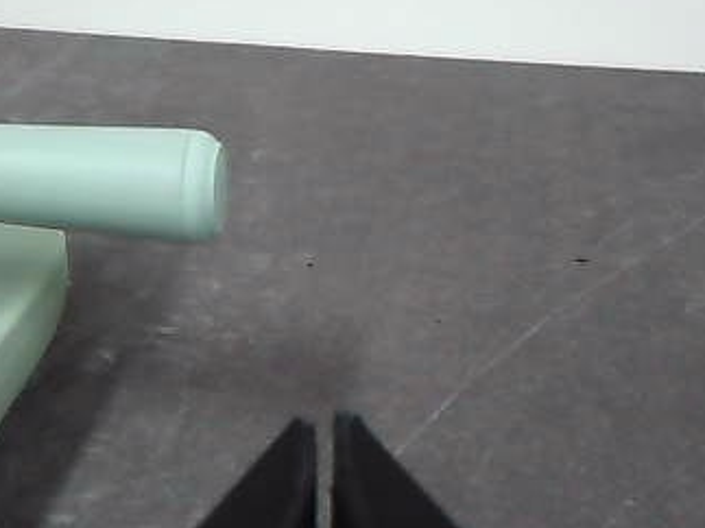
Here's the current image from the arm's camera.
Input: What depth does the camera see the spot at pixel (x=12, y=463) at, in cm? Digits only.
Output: 32.6
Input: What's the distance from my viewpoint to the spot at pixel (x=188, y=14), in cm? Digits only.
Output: 71.9
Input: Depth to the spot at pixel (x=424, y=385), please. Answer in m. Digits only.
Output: 0.374
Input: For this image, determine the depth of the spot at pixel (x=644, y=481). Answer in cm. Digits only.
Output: 33.6
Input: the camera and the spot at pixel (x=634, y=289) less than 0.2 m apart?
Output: No
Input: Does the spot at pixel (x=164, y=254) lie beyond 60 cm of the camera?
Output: No
